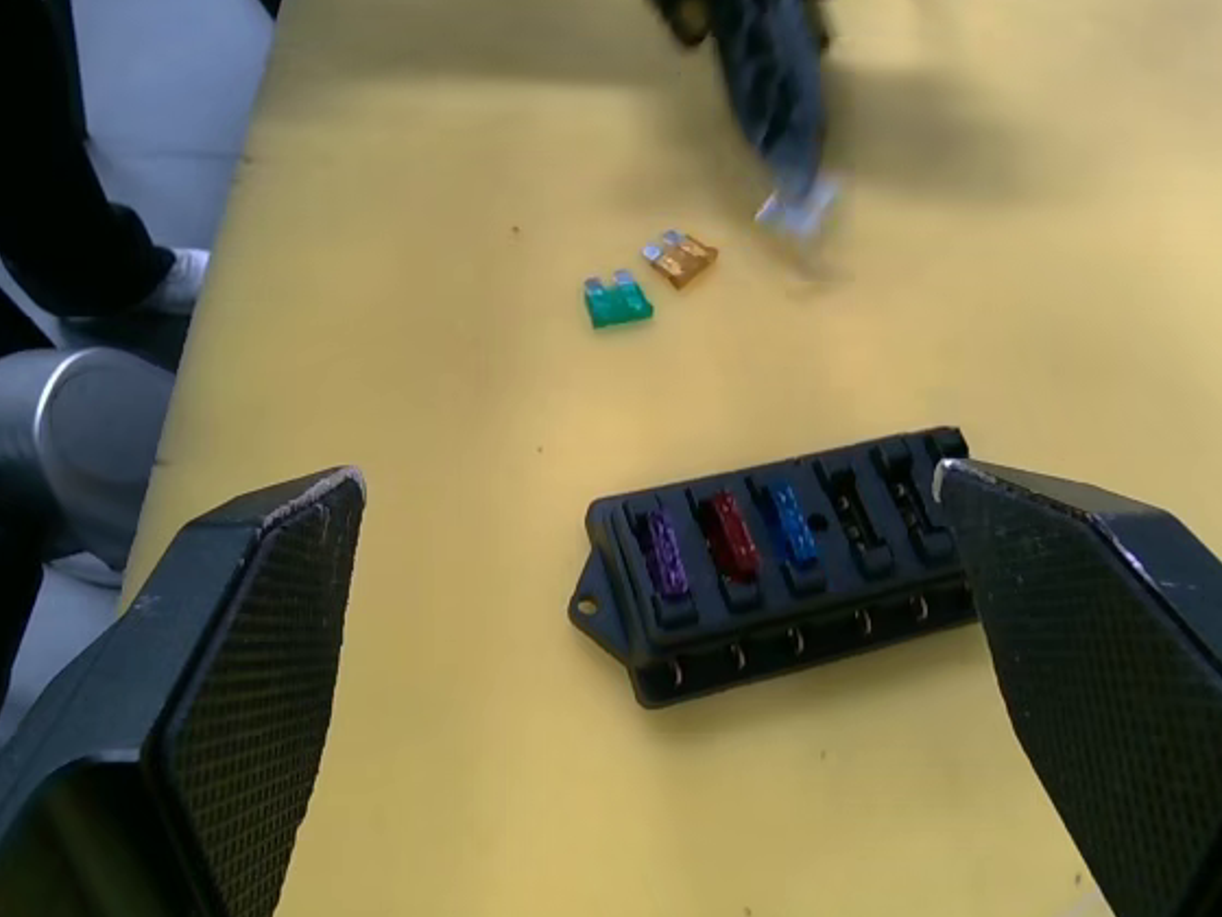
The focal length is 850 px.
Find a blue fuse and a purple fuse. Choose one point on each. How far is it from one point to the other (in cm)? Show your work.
Blue fuse: at (786, 518), depth: about 18.7 cm
Purple fuse: at (660, 542), depth: about 18.4 cm
Offset across the image: about 2.9 cm
Depth offset = 18.7 - 18.4 = 0.3 cm
Distance = sqrt(offset across the image^2 + depth offset^2) = sqrt(2.9^2 + 0.3^2) = 2.9 cm
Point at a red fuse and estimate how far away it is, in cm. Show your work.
Position in the image: (723, 525)
Edges: (712, 497), (746, 580)
Size in pixels = sqrt((746 - 712)^2 + (580 - 497)^2) = 90 px
Actual size: about 2.0 cm
Distance from the camera = focal length * actual size / size in pixels = 850 * 2.0 / 90 = 18.9 cm
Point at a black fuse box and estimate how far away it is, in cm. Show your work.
Position in the image: (817, 557)
Edges: (755, 468), (798, 669)
Size in pixels = sqrt((798 - 755)^2 + (669 - 468)^2) = 206 px
Actual size: about 4.6 cm
Distance from the camera = focal length * actual size / size in pixels = 850 * 4.6 / 206 = 19.0 cm
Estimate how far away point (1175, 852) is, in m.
0.064
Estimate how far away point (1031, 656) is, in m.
0.085
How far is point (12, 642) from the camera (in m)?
0.341
